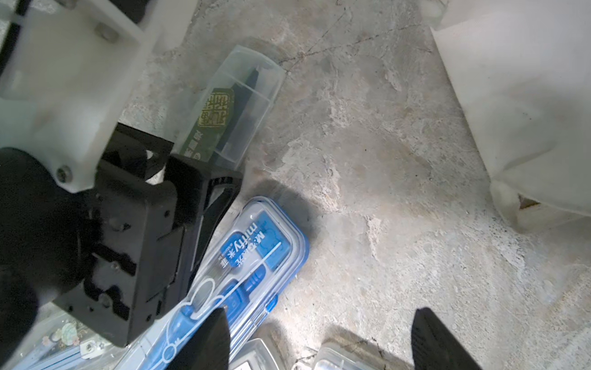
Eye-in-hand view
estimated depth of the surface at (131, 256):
13 centimetres
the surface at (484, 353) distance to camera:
17 centimetres
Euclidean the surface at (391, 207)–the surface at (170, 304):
13 centimetres
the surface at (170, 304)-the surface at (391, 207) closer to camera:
the surface at (170, 304)
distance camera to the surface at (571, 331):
16 centimetres
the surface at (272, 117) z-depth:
21 centimetres
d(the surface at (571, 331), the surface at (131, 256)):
22 centimetres
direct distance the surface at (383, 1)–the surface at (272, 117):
10 centimetres
